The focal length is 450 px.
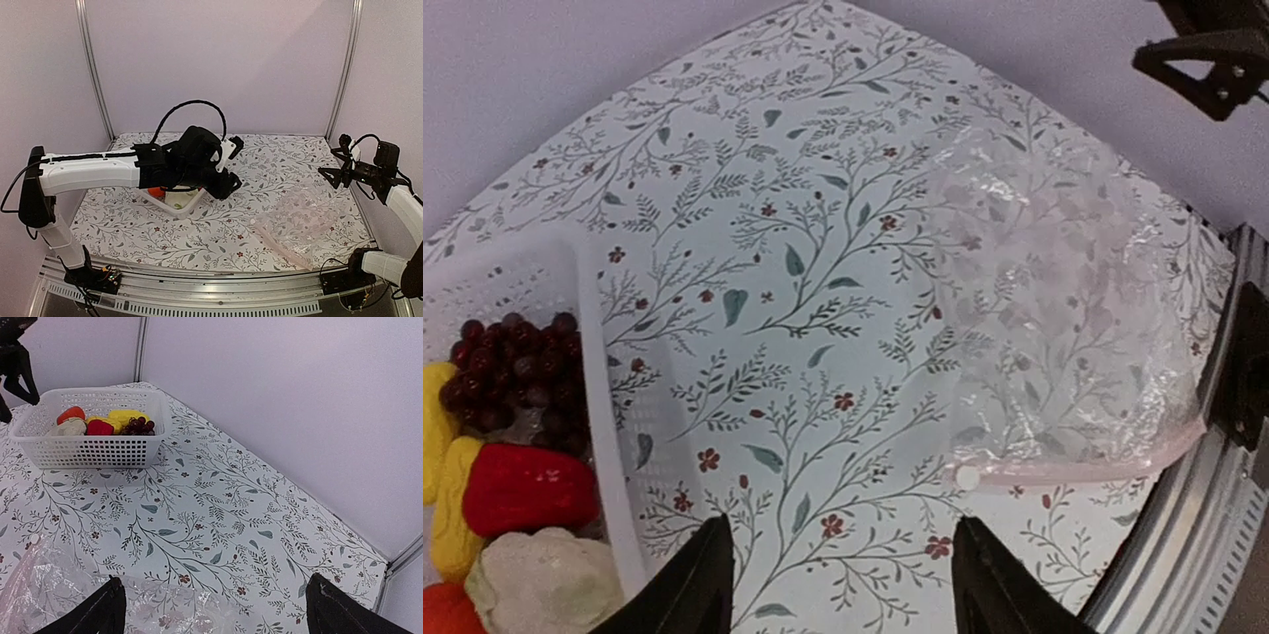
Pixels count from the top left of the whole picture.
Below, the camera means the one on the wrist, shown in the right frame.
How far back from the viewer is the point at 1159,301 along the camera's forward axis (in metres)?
0.365

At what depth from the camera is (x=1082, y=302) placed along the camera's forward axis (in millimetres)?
360

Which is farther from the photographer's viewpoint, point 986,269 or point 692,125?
point 692,125

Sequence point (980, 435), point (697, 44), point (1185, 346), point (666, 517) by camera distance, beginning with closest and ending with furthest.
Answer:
1. point (666, 517)
2. point (980, 435)
3. point (1185, 346)
4. point (697, 44)

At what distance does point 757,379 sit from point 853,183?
203mm

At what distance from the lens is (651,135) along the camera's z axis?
435 millimetres

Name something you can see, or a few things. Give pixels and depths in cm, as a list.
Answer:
- zipper [1078, 473]: 29.4 cm
- bag [1059, 317]: 35.3 cm

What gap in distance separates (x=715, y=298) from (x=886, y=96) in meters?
0.301

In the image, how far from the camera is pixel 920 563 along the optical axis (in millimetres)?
267

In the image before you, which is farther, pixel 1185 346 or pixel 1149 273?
pixel 1149 273

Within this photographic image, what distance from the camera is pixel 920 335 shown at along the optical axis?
0.341 m

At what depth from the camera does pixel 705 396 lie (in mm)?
314

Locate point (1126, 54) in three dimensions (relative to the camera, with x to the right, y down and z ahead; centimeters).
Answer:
(34.7, -31.4, 41.5)

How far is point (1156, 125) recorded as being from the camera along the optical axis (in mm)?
447

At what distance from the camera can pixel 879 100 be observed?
0.466m

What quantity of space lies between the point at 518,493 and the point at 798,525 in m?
0.184

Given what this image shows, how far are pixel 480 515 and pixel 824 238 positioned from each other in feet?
1.097

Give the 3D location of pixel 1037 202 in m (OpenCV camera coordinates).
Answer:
(0.192, -0.107, 0.409)
